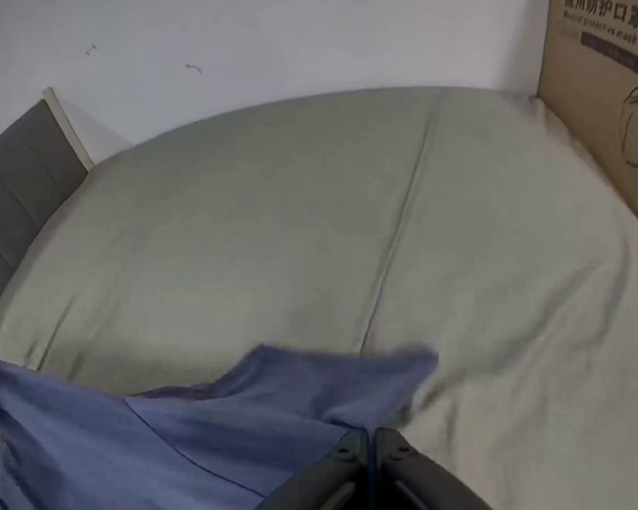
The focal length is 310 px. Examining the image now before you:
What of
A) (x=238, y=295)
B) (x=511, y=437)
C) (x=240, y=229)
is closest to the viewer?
(x=511, y=437)

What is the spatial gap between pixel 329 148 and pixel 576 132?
0.51m

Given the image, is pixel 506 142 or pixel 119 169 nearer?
pixel 506 142

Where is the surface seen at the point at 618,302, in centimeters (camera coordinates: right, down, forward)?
(31.3, 3.7, 22.1)

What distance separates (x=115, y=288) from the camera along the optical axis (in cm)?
41.3

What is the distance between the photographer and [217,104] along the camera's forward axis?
33.20 inches

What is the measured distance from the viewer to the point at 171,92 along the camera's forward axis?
0.82 meters

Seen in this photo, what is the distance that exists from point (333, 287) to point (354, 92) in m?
0.61

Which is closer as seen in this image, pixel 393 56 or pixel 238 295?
pixel 238 295

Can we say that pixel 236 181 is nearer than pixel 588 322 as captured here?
No

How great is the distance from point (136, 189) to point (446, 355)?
71.0 centimetres

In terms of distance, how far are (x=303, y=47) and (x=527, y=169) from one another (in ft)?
2.02

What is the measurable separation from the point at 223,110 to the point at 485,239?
0.83 metres

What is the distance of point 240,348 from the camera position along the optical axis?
0.958 ft

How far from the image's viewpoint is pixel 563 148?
43.3 centimetres

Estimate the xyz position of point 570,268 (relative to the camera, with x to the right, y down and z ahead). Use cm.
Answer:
(27.2, 0.5, 26.3)

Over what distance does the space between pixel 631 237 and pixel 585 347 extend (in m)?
0.22

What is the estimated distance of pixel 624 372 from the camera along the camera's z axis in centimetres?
17.4

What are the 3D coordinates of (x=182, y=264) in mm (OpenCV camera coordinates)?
(-186, 7, 403)

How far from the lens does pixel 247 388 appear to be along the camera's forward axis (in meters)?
0.25

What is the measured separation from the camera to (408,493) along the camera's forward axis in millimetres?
59

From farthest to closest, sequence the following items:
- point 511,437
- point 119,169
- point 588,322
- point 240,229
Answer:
point 119,169 > point 240,229 > point 588,322 > point 511,437

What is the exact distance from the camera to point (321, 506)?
0.190 feet
